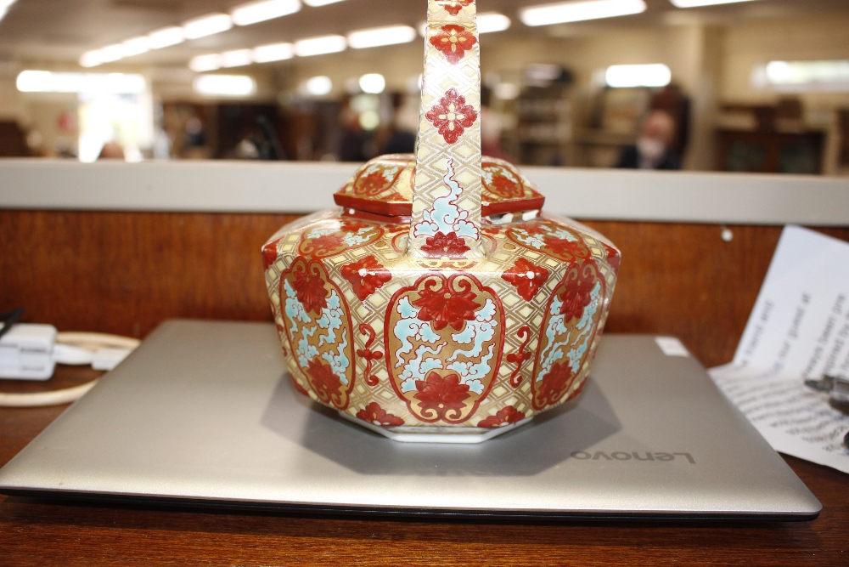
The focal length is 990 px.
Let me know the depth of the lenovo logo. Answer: Approximately 42.6 cm.
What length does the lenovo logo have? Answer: About 5.4 cm.
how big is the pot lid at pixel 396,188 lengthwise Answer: About 9.0 cm, I think.
